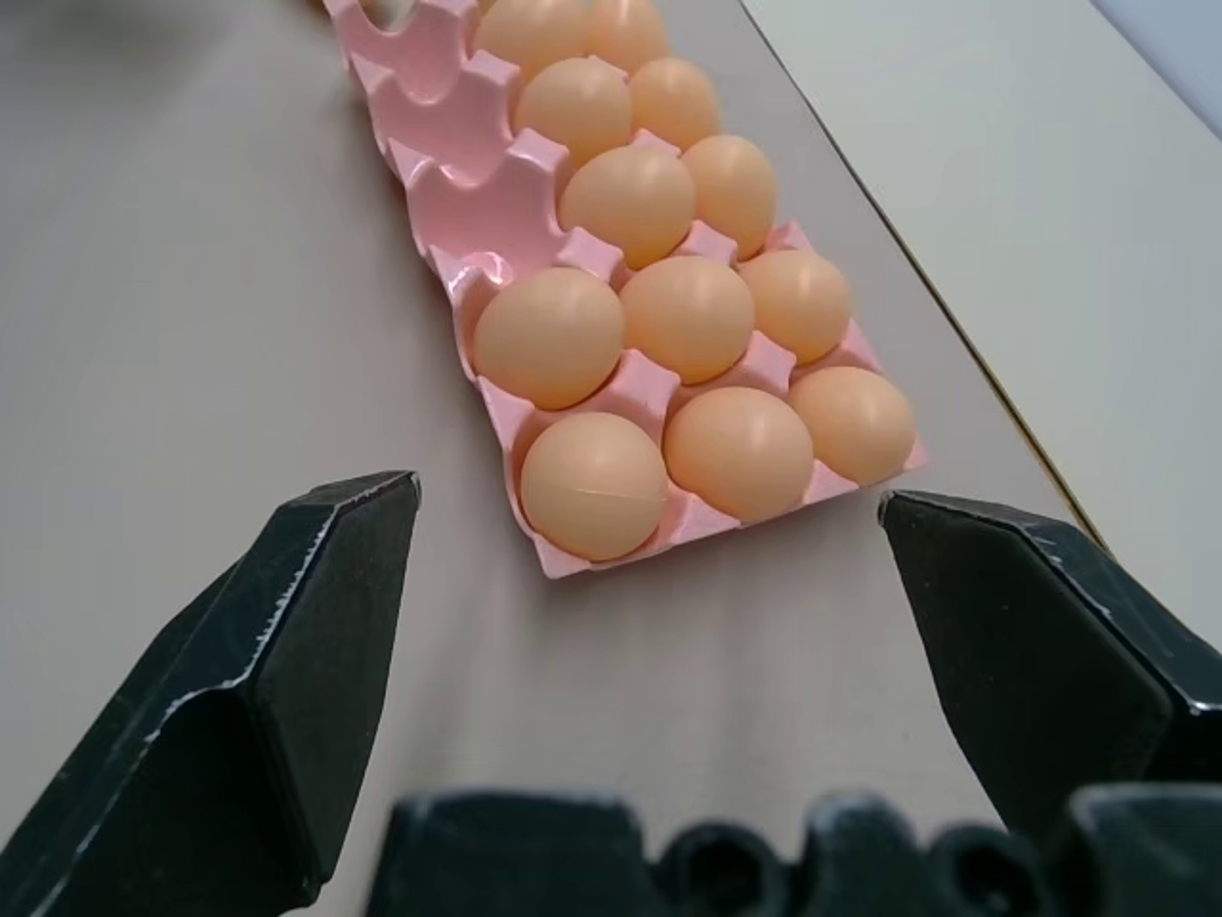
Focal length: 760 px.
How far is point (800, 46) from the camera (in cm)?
40.8
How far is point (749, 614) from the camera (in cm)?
21.8
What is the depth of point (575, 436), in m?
0.191
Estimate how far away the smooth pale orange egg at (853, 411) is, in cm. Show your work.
Actual size ≈ 3.8 cm
Opposite edges: (832, 367), (885, 477)
Size in the image = √((885 − 832)² + (477 − 367)²) = 122 px
Depth = focal length × actual size ÷ size in the image = 760 × 3.8 ÷ 122 = 23.7 cm
